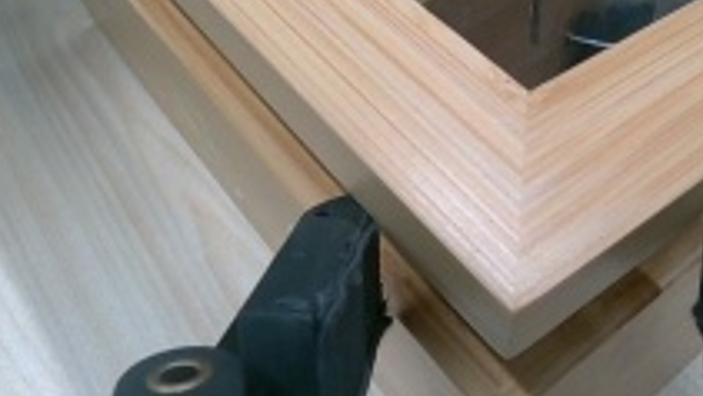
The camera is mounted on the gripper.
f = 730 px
[request] please estimate depth for point 221,114
Report lengths in centimetres. Digits only.
[reply] 13.3
[request] please estimate depth for point 88,48
Report lengths in centimetres. Digits only.
[reply] 27.9
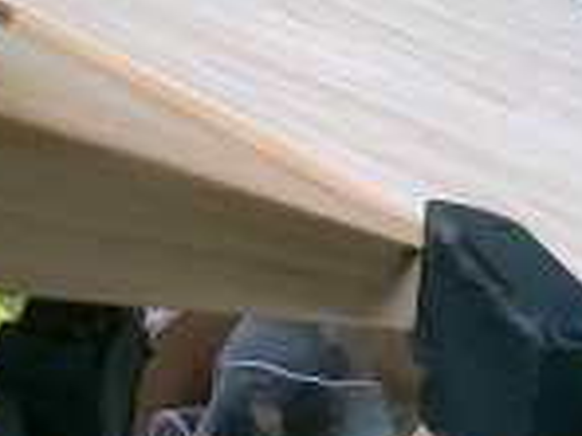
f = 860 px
[request] please estimate depth for point 37,347
Report lengths in centimetres. Digits only.
[reply] 7.2
[request] please estimate depth for point 521,398
Report lengths in centimetres. Digits only.
[reply] 7.6
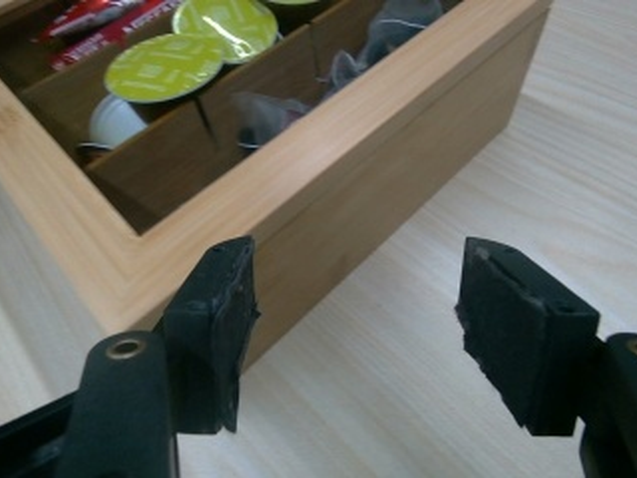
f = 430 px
[request] please estimate depth for point 0,96
Report lengths in centimetres. Digits only.
[reply] 18.0
[request] please estimate depth for point 409,339
Report lengths in centimetres. Digits only.
[reply] 20.0
